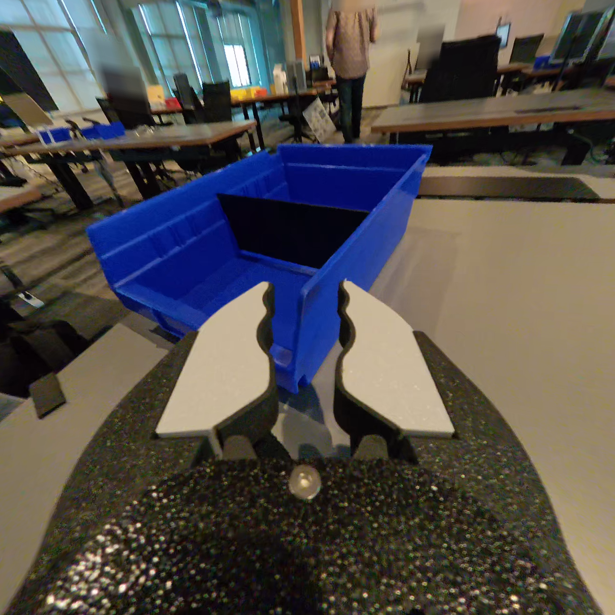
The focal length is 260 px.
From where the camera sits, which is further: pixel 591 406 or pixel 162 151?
pixel 162 151

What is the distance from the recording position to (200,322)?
18.4cm

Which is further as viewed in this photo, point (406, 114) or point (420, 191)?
point (406, 114)

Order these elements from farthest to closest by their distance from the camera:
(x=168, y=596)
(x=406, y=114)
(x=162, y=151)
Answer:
(x=162, y=151), (x=406, y=114), (x=168, y=596)

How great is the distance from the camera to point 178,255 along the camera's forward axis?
11.02 inches

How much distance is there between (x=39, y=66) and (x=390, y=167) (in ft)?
25.374

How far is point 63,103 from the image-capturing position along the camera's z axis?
496.9cm

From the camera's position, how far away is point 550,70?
241.5 cm

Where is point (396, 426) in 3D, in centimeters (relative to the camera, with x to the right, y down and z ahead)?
(2.2, 3.0, 6.4)

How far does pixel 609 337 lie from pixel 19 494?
0.432m

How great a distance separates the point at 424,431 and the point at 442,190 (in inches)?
19.53

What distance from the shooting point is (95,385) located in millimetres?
220

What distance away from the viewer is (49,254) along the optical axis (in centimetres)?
231.0

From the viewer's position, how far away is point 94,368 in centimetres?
23.4

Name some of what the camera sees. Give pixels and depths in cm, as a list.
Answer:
- person [349, 50]: 302.2 cm
- black divider [292, 229]: 28.2 cm

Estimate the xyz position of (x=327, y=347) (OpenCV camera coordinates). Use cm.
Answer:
(1.5, 3.1, 20.1)

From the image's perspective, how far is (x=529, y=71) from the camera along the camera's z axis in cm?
260.7

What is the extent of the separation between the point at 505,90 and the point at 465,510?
4.551 m
